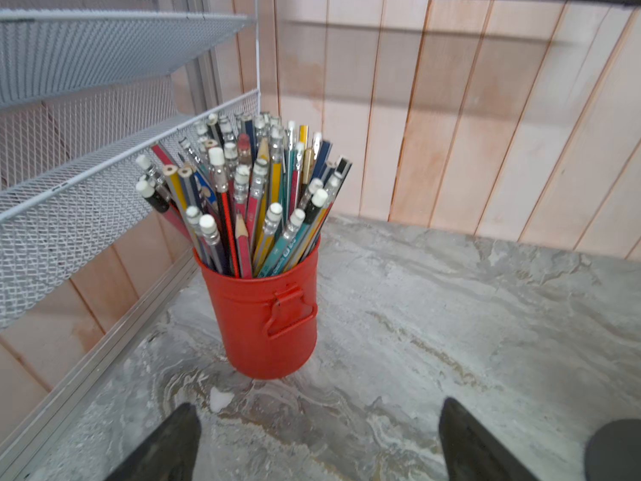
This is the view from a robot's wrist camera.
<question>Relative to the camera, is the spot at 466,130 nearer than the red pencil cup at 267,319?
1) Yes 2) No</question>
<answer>2</answer>
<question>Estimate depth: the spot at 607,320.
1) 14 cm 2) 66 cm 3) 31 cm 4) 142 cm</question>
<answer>3</answer>
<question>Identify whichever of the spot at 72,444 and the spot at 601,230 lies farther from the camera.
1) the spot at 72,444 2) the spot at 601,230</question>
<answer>2</answer>
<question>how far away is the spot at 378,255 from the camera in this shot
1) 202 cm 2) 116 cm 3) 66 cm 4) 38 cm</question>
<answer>4</answer>
